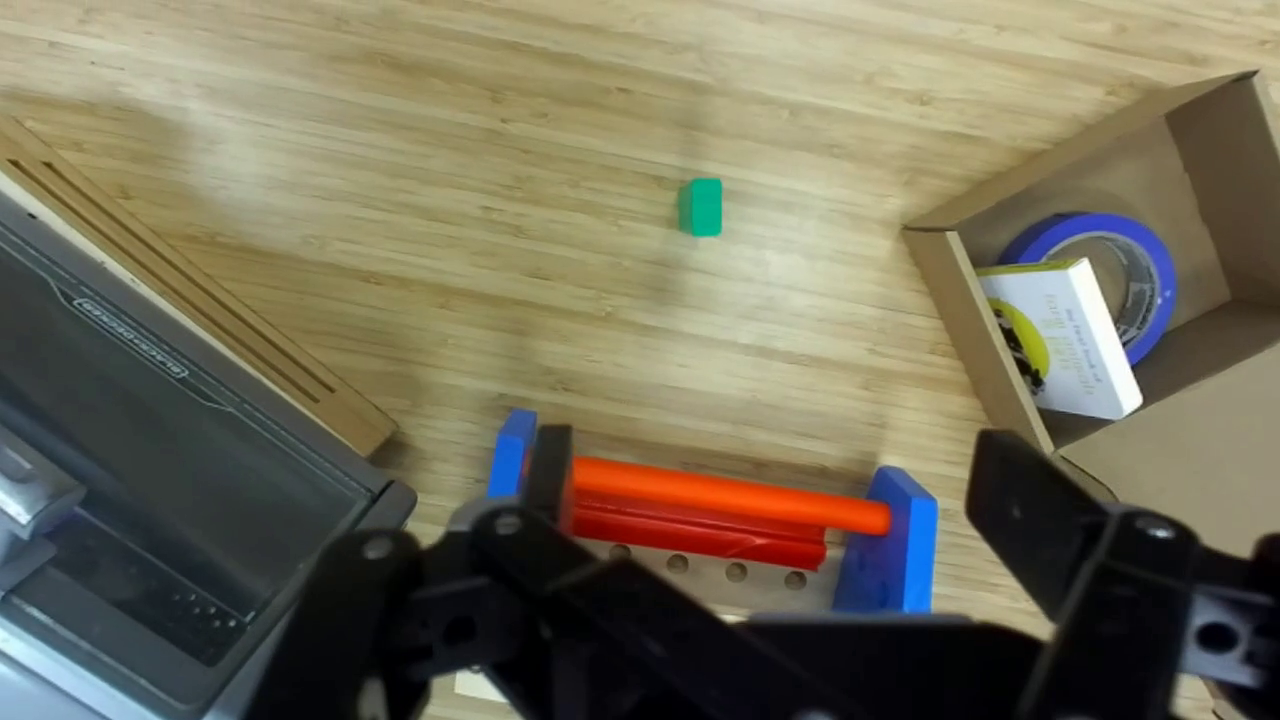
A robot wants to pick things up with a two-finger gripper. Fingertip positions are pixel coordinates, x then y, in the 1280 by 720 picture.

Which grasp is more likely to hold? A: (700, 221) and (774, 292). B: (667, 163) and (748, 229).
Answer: B

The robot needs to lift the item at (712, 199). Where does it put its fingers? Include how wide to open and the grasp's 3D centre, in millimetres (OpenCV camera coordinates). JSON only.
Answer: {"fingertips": [[667, 207], [735, 205]], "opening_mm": 37, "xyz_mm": [34, -86, 401]}

